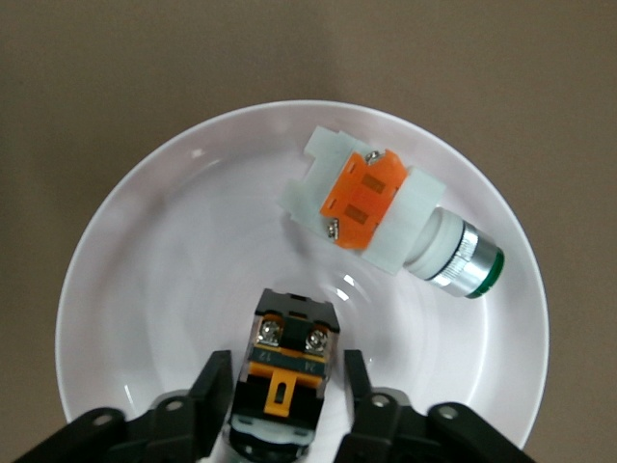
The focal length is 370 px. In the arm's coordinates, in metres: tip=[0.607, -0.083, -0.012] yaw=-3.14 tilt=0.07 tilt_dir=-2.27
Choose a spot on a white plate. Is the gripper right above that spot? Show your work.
White plate: pixel (178, 253)
Going straight down, the gripper lands at: (286, 368)
Error right in the image: about -0.042 m
Error up in the image: about 0.053 m
Image right, in the arm's axes = (cos(yaw), sin(yaw)) = (cos(-3.14), sin(-3.14)) = (-1.000, -0.002)
Image up, in the arm's axes = (-sin(yaw), cos(yaw)) = (0.002, -1.000)
Move = error right * image right + error up * image up = -0.042 * (-1.000, -0.002) + 0.053 * (0.002, -1.000) = (0.042, -0.053) m
New position = tip + move = (0.607, -0.083) + (0.042, -0.053) = (0.649, -0.136) m
Distance to move = sqrt(0.042^2 + (-0.053)^2) = 0.068 m
Lined up (within 0.02 m)? 0.068 >= 0.02, so no
